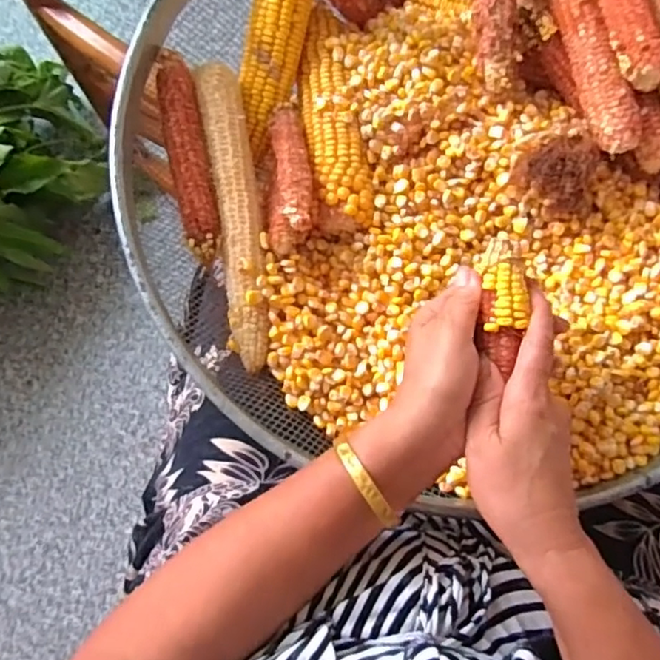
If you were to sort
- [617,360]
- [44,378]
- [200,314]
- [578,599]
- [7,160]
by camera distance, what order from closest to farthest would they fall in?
1. [578,599]
2. [617,360]
3. [200,314]
4. [7,160]
5. [44,378]

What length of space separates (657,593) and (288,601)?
261 millimetres

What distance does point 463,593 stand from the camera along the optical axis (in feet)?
1.063

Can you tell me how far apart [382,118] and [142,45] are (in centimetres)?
18.3

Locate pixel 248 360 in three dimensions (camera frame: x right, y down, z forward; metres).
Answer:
(-0.059, 0.022, 0.418)

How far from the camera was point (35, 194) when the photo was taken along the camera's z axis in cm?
76.7

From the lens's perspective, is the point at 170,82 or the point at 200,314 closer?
the point at 170,82

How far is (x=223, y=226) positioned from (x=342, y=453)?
0.648 ft

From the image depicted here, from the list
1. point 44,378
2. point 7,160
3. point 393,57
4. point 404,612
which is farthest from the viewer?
point 44,378

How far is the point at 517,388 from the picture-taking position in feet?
1.057

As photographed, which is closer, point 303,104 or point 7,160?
point 303,104

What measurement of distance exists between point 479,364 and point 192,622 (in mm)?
208

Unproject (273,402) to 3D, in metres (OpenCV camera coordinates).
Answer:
(-0.040, 0.052, 0.413)

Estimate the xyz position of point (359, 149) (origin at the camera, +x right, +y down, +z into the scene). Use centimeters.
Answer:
(2.3, -14.0, 44.9)

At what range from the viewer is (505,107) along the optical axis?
0.451 metres

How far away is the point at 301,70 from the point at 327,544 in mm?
362

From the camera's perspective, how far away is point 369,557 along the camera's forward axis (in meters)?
0.349

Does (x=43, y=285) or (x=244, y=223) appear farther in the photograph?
(x=43, y=285)

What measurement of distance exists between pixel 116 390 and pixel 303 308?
1.599 feet

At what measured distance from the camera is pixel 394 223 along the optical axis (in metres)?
0.448

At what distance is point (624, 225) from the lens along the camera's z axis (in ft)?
1.425

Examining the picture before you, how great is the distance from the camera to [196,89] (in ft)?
1.430

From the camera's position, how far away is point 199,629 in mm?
296
